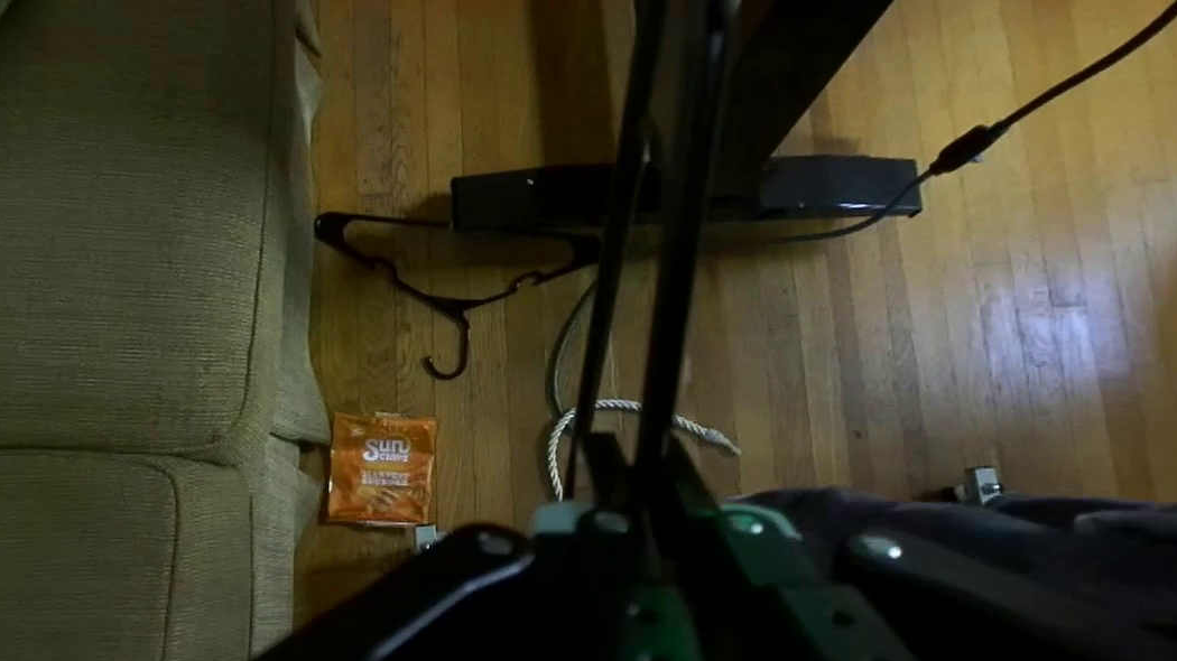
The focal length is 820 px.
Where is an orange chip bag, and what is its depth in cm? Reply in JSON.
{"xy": [382, 469], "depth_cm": 115.9}
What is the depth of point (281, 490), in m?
0.91
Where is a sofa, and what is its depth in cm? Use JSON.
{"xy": [36, 336], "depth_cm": 68.5}
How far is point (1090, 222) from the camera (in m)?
1.27
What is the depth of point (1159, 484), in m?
1.20
